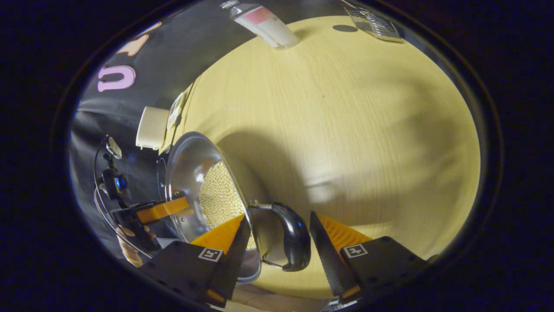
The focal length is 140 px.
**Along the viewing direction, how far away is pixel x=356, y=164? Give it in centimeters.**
13.4 cm

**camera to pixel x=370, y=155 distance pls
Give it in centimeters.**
12.7 cm

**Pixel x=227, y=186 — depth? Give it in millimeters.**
221 mm

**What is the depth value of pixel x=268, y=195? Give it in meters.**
0.189 m

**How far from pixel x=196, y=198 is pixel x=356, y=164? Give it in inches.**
12.0 in

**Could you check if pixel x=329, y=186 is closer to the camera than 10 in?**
Yep

